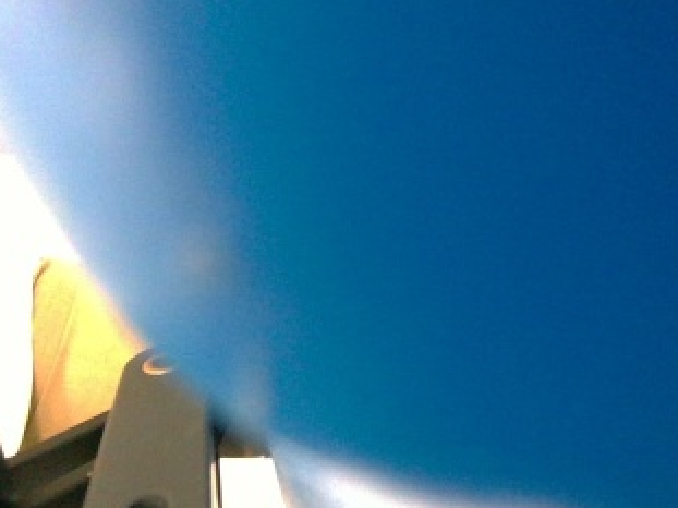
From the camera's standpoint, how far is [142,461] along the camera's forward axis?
61 millimetres

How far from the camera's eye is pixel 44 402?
0.396m

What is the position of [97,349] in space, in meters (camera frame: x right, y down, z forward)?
(-0.207, 0.082, 0.419)

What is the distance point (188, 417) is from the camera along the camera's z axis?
2.70 inches

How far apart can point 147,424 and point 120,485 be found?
11 mm

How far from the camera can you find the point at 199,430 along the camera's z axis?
0.216 feet

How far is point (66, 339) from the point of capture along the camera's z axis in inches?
16.45

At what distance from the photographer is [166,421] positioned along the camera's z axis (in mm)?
67

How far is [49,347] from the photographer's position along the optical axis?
413 mm

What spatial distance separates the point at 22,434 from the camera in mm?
379

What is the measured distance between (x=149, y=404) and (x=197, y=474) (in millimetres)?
17

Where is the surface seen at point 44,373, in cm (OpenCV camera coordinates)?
(-24.2, 9.9, 40.4)

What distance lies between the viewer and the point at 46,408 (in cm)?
39.4

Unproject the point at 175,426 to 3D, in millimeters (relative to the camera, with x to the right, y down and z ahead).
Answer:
(-22, 24, 67)
